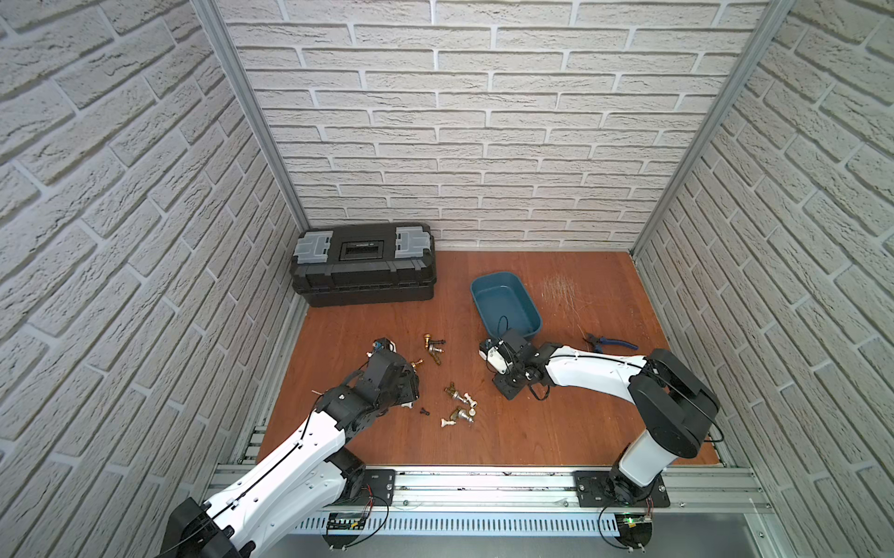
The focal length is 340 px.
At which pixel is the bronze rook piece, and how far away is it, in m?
(453, 416), 0.848 m
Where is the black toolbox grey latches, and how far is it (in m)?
(378, 262), 0.955 m
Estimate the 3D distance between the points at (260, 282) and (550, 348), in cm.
78.9
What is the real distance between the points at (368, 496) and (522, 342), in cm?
47.7
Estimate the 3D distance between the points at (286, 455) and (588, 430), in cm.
68.3
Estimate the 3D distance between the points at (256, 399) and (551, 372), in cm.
80.1
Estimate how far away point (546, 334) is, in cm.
101.2
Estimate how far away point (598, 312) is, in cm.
106.6
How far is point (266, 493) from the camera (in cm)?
44.2
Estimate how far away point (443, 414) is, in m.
0.86
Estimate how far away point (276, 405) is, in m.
0.88
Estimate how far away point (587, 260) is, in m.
1.22
